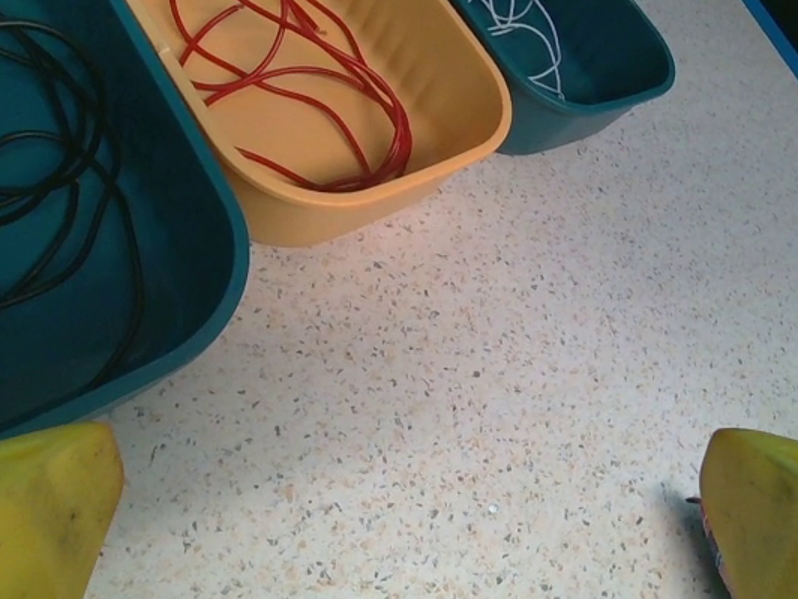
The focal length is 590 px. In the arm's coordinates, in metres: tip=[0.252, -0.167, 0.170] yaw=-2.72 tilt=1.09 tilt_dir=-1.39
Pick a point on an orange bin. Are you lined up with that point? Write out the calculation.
Orange bin: at (411, 35)
Spot straight below the gripper: (228, 542)
Offset right in the picture ≈ 0.053 m
Offset up in the picture ≈ 0.265 m
Picture right, in the arm's axes = (cos(yaw), sin(yaw)) = (cos(-2.72), sin(-2.72)) = (-0.912, -0.409)
Picture up, in the arm's axes = (-sin(yaw), cos(yaw)) = (0.409, -0.912)
Move = offset right · picture right + offset up · picture up = 0.053 · (-0.912, -0.409) + 0.265 · (0.409, -0.912) = (0.060, -0.263) m
Goal = tip + move = (0.252, -0.167) + (0.060, -0.263) = (0.312, -0.430) m
Length of the move = √(0.060² + (-0.263)²) = 0.270 m
Lined up (within 0.02 m)? 0.270 ≥ 0.02, so no
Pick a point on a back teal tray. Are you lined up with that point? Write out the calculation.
Back teal tray: at (615, 63)
Spot straight below the gripper: (228, 542)
Offset right in the picture ≈ 0.218 m
Offset up in the picture ≈ 0.321 m
Picture right, in the arm's axes = (cos(yaw), sin(yaw)) = (cos(-2.72), sin(-2.72)) = (-0.912, -0.409)
Picture up, in the arm's axes = (-sin(yaw), cos(yaw)) = (0.409, -0.912)
Move = offset right · picture right + offset up · picture up = 0.218 · (-0.912, -0.409) + 0.321 · (0.409, -0.912) = (-0.068, -0.382) m
Goal = tip + move = (0.252, -0.167) + (-0.068, -0.382) = (0.184, -0.549) m
Length of the move = √((-0.068)² + (-0.382)²) = 0.388 m
Lined up (within 0.02 m)? 0.388 ≥ 0.02, so no
